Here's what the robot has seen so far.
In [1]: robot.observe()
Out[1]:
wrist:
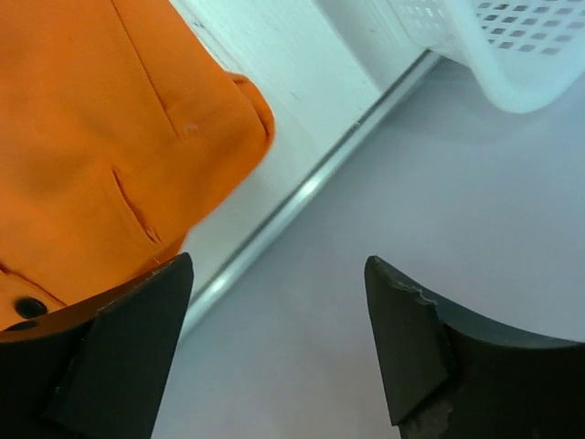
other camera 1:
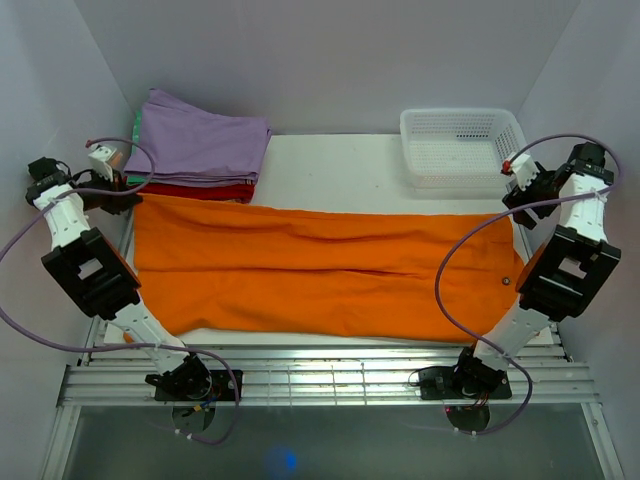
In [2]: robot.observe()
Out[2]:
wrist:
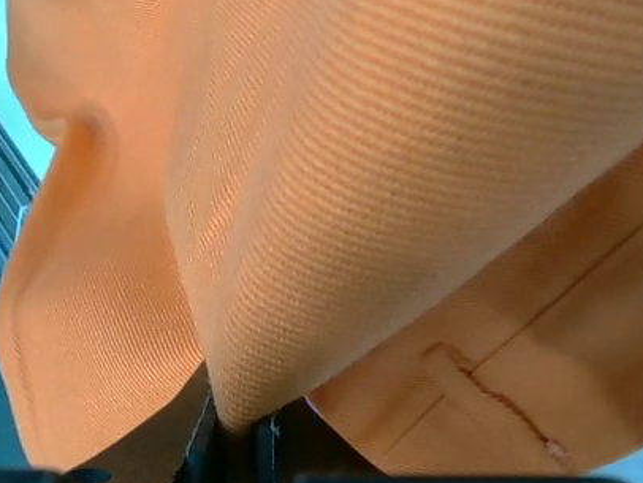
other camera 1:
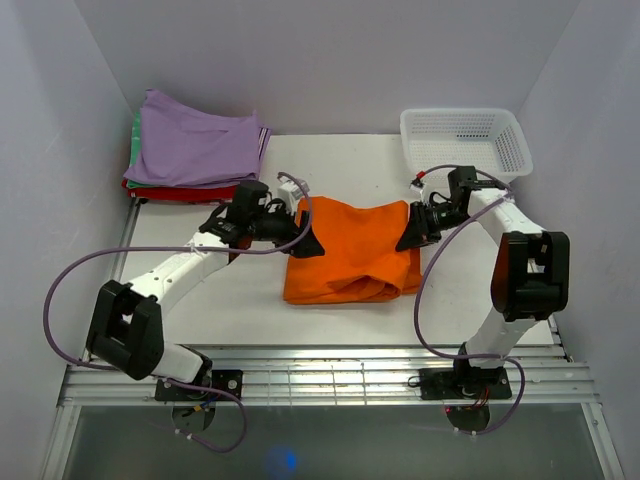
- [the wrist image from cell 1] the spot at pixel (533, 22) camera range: 22.7 centimeters
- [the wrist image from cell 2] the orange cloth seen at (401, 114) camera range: 8.2 centimeters
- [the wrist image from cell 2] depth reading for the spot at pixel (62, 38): 28.8 centimeters
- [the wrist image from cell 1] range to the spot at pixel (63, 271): 22.9 centimeters
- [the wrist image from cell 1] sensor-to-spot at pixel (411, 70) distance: 28.9 centimeters
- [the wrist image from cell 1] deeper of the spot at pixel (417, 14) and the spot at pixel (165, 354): The spot at pixel (417, 14)
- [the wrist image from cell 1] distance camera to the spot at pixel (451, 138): 26.4 centimeters
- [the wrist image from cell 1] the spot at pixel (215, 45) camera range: 22.9 centimeters
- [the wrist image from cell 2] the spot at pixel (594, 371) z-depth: 16.0 centimeters
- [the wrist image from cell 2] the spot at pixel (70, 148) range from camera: 27.6 centimeters
